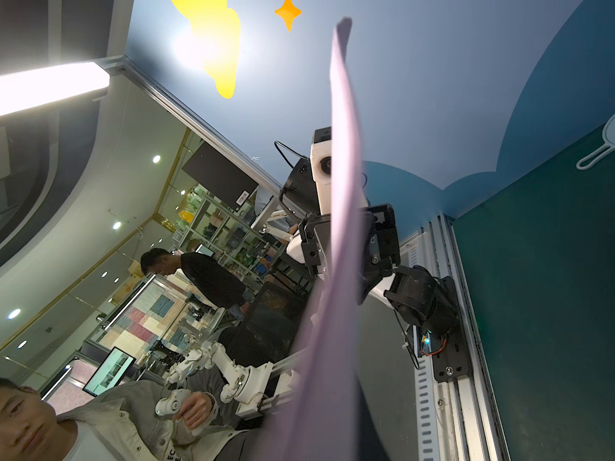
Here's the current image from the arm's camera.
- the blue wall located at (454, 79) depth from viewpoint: 20.5 in.
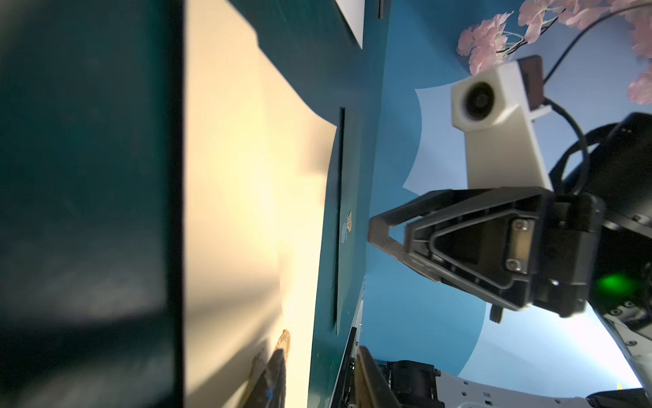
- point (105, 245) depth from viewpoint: 1.5 in.
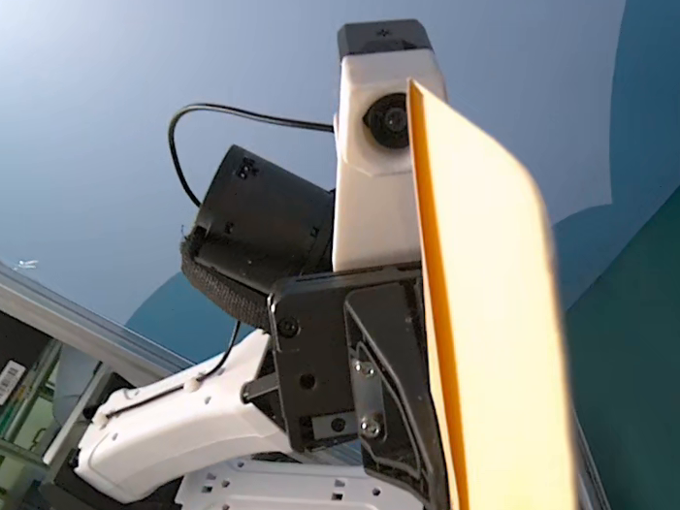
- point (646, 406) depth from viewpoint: 20.9 in.
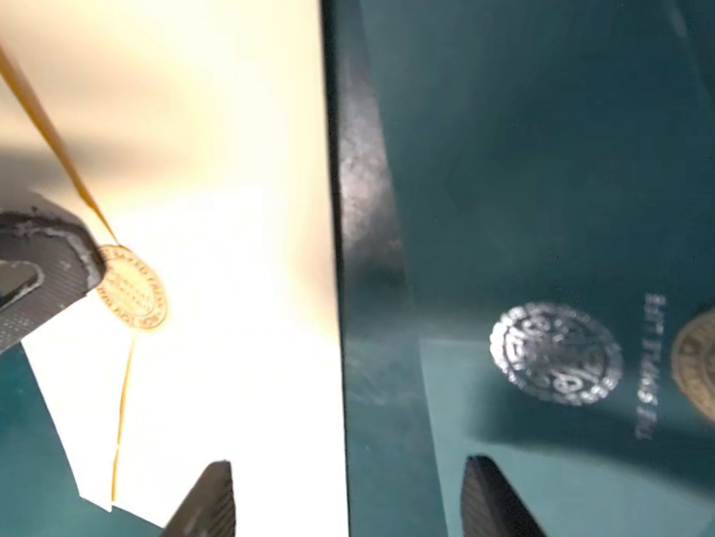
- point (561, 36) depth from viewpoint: 2.6 in.
